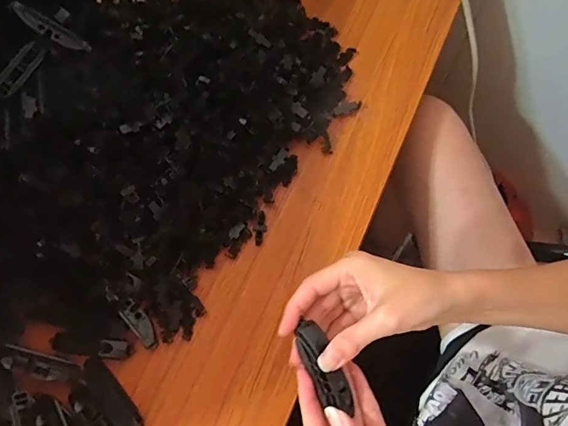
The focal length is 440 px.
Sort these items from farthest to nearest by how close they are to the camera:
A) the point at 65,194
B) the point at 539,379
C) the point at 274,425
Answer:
the point at 65,194, the point at 274,425, the point at 539,379

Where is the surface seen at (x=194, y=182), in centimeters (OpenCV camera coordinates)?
(-8.7, -2.9, 43.8)

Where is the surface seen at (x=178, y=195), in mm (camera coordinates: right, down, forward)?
(-102, -17, 432)

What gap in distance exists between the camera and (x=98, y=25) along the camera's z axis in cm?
53.4

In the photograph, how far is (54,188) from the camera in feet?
1.444

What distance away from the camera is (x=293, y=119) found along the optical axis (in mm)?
461

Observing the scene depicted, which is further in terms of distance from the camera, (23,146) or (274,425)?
(23,146)

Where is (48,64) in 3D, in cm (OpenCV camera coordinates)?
(-26.5, -16.6, 50.7)

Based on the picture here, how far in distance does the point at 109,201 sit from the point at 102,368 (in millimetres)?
159

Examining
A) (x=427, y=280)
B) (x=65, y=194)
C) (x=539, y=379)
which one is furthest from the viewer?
(x=65, y=194)

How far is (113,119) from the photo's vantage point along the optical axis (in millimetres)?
431

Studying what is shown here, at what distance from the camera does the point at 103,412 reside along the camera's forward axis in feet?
1.307

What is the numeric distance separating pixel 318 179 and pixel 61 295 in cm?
27.7

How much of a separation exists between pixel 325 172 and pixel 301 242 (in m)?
0.079

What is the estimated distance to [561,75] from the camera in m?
0.665

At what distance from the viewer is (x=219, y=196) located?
44.6cm

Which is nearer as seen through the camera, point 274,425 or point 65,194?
point 274,425

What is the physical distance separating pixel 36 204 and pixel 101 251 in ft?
0.268

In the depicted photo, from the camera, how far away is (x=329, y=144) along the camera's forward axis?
0.476m

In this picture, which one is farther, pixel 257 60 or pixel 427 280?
pixel 257 60

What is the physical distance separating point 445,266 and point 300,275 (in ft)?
0.751

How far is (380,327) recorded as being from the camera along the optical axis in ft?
0.977

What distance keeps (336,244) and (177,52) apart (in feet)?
0.839
